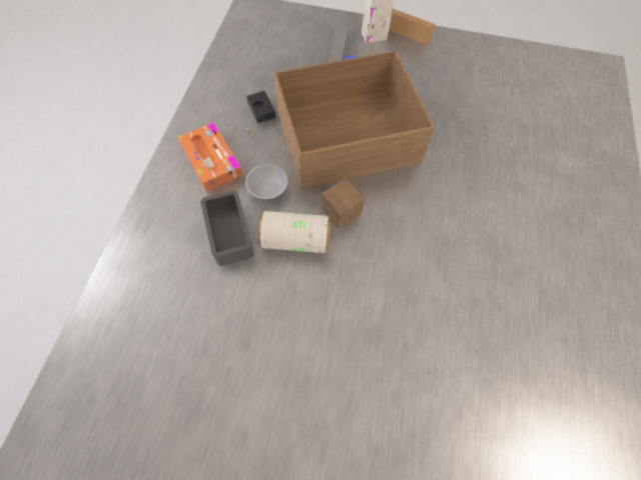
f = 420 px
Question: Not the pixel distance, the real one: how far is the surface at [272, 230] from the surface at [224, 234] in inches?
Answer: 4.3

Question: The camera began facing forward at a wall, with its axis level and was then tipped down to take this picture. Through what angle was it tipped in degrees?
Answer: 63

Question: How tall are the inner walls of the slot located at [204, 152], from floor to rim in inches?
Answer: 0.4

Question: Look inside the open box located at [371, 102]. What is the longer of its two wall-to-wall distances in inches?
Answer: 9.7

